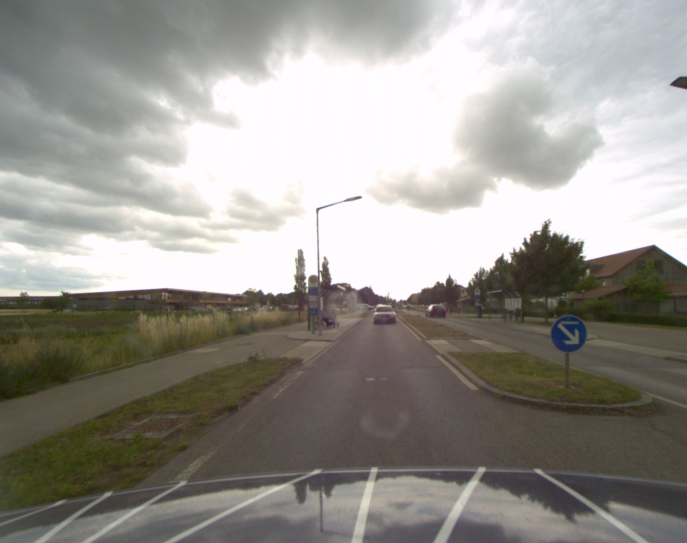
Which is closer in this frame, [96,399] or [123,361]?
[96,399]

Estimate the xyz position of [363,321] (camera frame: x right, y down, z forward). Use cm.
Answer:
(194, 472, 2913)

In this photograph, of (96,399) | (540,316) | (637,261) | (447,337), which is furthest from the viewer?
(637,261)

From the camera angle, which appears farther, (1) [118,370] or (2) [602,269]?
(2) [602,269]

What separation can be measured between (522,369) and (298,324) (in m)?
20.6

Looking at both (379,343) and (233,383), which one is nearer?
(233,383)

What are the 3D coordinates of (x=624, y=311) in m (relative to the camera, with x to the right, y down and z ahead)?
(25.17, 3.46, 25.78)

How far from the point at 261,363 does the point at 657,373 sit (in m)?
10.2

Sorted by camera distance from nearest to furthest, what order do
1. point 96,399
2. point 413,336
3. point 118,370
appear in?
1. point 96,399
2. point 118,370
3. point 413,336

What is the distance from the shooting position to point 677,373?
673cm

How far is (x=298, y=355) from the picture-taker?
34.2 ft

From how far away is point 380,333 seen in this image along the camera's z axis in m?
17.5

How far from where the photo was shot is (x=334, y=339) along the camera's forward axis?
14088 millimetres

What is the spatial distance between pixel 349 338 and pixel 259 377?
26.6 feet

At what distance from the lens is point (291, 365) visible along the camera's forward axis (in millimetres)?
8385

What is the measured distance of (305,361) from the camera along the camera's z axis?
930 cm

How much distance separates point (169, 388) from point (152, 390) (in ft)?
1.11

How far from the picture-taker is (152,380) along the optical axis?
308 inches

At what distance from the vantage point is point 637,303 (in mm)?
25704

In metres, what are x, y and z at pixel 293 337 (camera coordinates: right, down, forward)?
(-2.34, 3.20, 15.23)

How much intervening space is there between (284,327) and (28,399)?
16.7 metres

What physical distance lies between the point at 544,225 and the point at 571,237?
194cm

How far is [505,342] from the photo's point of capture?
13.1 meters
